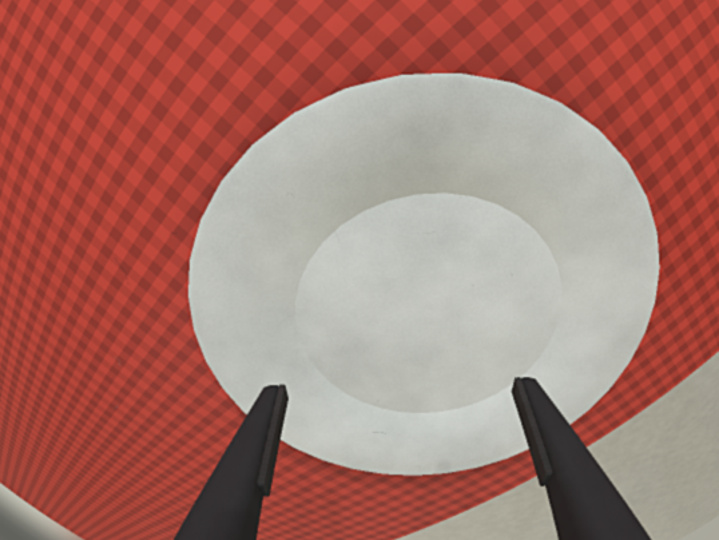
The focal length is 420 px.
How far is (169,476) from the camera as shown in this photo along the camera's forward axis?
0.936 feet

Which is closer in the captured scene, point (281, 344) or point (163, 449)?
point (281, 344)

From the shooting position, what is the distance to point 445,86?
0.418ft

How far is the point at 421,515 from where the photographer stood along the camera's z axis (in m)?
0.29

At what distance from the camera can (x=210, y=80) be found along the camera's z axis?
143 mm

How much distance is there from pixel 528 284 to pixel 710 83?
0.13 metres

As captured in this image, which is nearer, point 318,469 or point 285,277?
point 285,277

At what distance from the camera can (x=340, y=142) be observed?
0.14 meters

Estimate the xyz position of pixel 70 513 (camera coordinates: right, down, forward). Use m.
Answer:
(-0.366, 0.308, 0.379)

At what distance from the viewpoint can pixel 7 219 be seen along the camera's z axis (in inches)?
6.99

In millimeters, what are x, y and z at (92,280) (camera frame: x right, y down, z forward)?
(-142, 6, 193)

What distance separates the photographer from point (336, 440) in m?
0.22

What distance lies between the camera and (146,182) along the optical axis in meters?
0.17

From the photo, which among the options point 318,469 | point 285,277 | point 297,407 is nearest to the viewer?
point 285,277

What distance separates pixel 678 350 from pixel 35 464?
1.881 feet

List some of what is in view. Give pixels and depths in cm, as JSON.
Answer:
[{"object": "plate", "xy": [424, 270], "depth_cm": 17.6}]

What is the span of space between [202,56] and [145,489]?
1.138 ft

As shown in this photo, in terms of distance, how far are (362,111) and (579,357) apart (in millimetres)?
158
